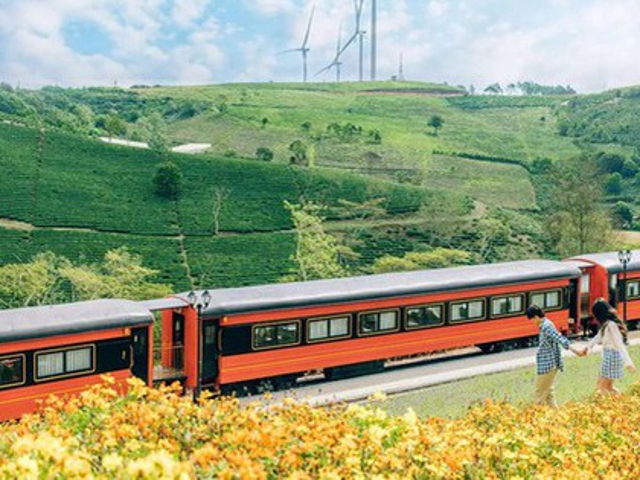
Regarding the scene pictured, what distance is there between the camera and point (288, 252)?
174ft

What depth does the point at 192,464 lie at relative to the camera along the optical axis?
5793 millimetres

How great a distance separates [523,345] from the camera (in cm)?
2713

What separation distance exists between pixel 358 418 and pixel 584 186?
47.4m

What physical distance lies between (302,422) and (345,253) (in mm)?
45125

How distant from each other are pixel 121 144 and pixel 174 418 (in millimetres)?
64427

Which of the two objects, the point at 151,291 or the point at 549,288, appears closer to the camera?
the point at 549,288

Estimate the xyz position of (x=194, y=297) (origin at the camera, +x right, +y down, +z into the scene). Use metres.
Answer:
(-3.00, 1.38, 19.46)

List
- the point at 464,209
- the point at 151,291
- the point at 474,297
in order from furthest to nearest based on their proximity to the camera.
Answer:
1. the point at 464,209
2. the point at 151,291
3. the point at 474,297

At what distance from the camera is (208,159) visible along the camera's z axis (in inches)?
2590

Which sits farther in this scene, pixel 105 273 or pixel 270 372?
pixel 105 273

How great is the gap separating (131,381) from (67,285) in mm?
35685

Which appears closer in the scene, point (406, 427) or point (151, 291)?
point (406, 427)

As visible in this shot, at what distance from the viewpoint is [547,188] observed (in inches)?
3156

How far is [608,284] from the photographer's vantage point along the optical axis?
93.3 ft

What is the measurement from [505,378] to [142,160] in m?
48.6

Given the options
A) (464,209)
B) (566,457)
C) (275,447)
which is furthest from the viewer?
(464,209)

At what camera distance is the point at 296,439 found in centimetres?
666

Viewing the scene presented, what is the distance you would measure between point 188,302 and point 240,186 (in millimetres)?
42826

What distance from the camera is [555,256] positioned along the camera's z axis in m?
57.2

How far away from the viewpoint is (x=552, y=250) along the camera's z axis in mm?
58647

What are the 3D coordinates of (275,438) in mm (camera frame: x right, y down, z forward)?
(-340, 1498, 6191)

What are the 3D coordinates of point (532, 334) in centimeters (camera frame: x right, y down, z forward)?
(690, 307, 2689)
